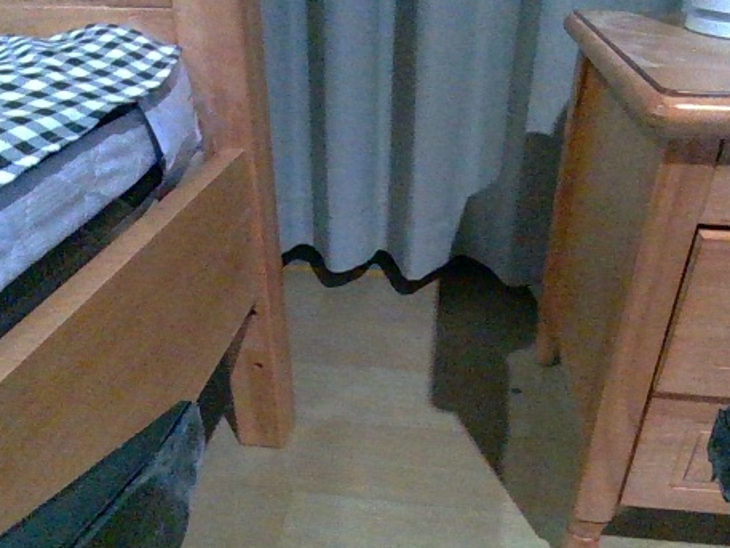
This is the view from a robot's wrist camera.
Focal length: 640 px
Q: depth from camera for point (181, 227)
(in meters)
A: That's 0.461 m.
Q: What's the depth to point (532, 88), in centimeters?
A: That's 89.8 cm.
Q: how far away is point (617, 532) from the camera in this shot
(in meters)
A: I'd say 0.661 m.
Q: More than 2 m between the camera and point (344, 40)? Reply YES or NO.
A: NO
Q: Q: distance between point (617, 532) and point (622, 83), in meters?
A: I get 0.472 m.
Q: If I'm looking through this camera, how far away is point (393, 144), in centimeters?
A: About 100.8 cm.
